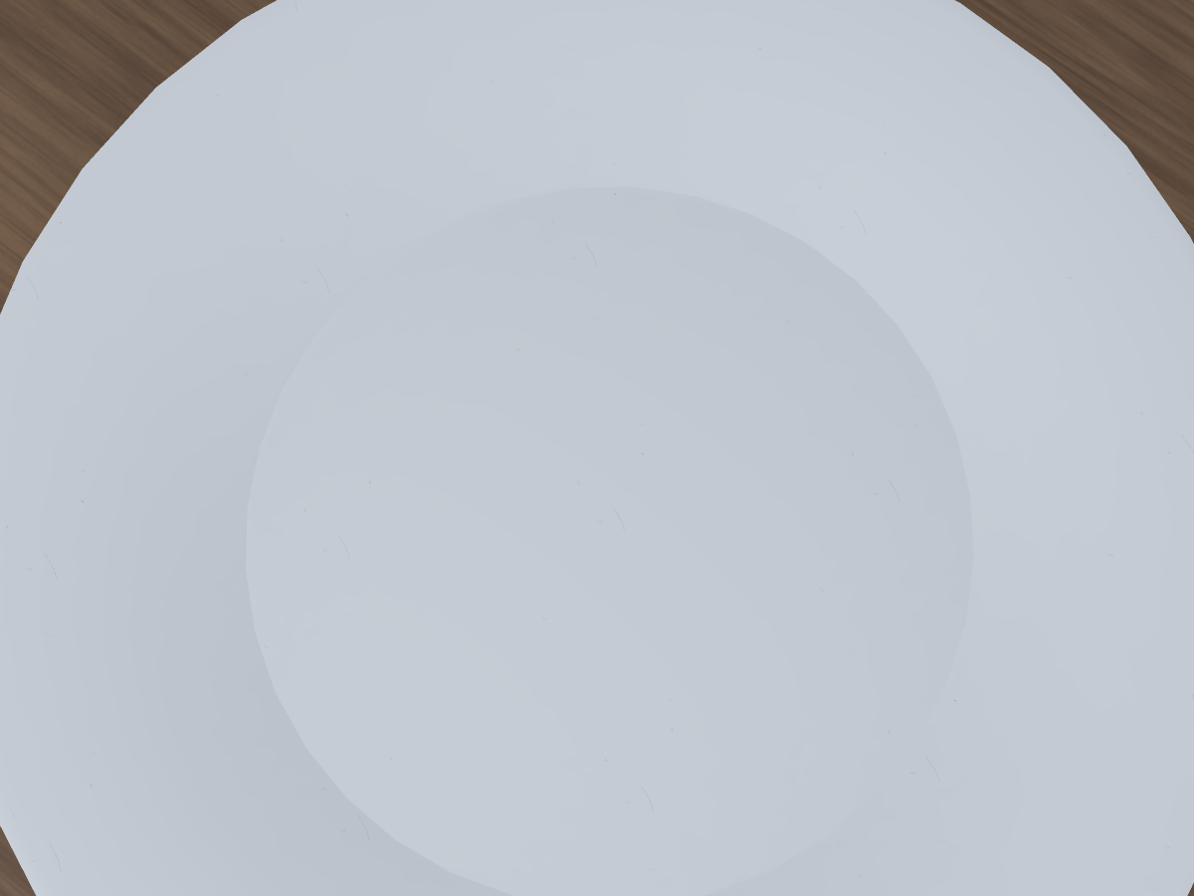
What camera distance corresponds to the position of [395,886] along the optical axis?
32.8 centimetres

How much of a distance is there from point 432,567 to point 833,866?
3.53 inches

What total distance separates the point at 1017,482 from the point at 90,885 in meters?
0.178

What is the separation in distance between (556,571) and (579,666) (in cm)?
1.8

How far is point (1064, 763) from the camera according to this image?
0.324m

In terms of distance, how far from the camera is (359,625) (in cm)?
34.0

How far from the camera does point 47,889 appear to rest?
317mm

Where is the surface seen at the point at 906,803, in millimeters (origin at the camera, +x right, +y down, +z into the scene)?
(55, 63, 329)

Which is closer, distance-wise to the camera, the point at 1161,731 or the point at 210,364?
the point at 1161,731

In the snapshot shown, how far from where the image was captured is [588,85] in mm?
353

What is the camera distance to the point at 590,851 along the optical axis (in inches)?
13.01

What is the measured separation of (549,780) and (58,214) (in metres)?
0.137

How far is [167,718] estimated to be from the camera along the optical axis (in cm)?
33.1

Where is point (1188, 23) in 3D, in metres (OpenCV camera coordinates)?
(0.116, -0.083, 0.363)

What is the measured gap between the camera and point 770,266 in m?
0.352

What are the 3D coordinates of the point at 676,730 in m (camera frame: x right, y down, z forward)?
(0.014, 0.051, 0.334)

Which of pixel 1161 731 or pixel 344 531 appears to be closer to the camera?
pixel 1161 731

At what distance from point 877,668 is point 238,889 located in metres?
0.119

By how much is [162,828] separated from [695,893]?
9.4cm

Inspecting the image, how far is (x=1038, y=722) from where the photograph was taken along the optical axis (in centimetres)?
32.7
